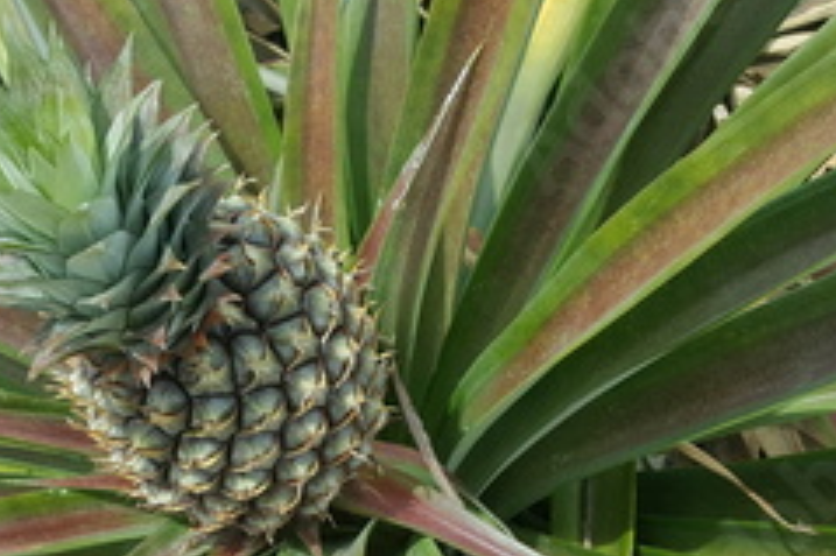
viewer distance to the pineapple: 70.1 cm.
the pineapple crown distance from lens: 69.0 cm.
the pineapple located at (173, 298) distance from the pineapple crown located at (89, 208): 4.6 cm.
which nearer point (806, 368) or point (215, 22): Point (806, 368).
